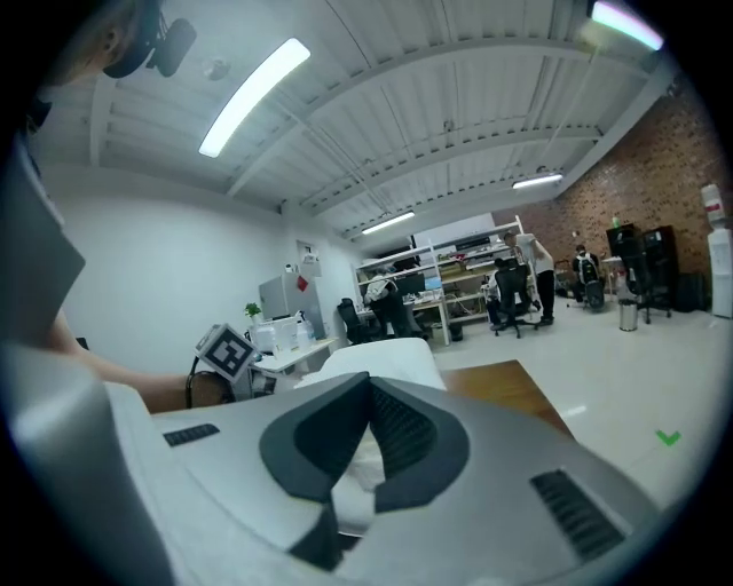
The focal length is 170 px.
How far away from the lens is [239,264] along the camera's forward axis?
1777 millimetres

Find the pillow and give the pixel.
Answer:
(378, 358)

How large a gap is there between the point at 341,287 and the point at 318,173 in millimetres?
2203

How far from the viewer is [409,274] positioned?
3813mm

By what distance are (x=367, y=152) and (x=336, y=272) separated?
7.470 feet

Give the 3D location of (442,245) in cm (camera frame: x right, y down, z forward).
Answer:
(157.8, -101.7, 345.0)

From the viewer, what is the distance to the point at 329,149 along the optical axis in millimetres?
1461

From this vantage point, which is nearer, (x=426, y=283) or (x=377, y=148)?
(x=377, y=148)

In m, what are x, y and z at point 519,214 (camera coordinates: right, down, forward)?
(4.608, -2.405, 4.003)

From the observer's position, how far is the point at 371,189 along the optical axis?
2.45 metres

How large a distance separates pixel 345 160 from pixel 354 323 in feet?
8.46

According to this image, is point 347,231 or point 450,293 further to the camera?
point 347,231

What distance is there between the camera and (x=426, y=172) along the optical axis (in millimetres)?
2448

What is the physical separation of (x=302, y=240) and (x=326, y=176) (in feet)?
3.44

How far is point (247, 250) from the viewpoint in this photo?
1.90 metres

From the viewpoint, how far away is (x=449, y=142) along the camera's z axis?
5.841 feet

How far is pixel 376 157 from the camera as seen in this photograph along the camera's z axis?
1.98 m
